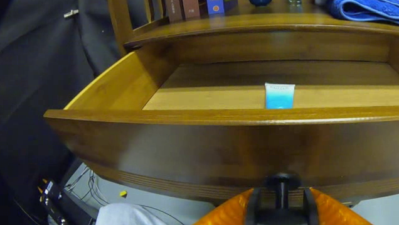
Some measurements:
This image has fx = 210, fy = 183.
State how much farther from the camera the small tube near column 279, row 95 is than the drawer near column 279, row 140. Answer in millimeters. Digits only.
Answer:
153
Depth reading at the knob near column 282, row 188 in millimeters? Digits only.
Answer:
118
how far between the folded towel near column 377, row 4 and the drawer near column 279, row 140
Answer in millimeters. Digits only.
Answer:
295
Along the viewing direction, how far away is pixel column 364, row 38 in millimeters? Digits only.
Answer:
271
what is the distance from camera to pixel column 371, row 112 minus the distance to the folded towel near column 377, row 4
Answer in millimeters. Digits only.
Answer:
-97
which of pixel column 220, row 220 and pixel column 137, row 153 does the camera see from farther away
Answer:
pixel column 137, row 153
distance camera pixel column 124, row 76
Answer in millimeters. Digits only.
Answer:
302
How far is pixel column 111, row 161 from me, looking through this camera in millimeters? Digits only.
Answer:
191
